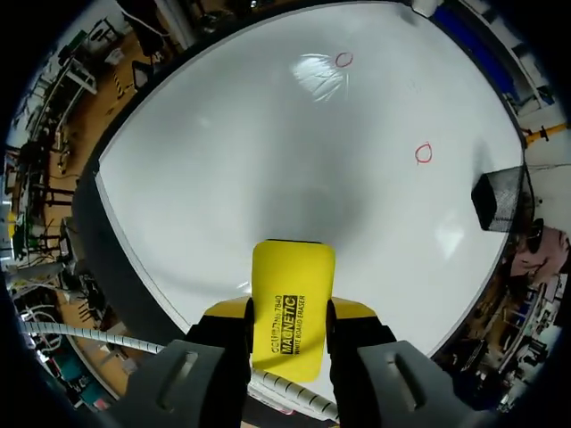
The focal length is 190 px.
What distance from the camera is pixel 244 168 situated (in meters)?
0.173

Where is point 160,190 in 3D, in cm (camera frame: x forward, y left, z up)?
(17.2, 14.5, 3.1)

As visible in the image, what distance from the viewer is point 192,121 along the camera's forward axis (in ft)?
0.567

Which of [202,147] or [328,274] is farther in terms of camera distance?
[202,147]

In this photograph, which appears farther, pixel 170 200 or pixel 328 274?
pixel 170 200

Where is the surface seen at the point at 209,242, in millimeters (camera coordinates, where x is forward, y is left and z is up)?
(173, 80, -23)

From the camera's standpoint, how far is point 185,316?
0.565 ft

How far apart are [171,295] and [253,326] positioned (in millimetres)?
145

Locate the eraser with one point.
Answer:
(293, 308)

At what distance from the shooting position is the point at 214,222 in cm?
17.3

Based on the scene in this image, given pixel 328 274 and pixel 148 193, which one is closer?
pixel 328 274

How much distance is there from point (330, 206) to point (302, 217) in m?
0.029

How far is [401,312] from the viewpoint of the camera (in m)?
0.175

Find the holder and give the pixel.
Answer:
(500, 201)

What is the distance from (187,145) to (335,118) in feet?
0.528

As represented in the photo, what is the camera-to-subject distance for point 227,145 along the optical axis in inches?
6.82

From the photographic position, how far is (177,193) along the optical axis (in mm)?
173

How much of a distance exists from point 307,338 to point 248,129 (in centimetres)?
18.6

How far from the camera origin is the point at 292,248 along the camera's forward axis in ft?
0.320
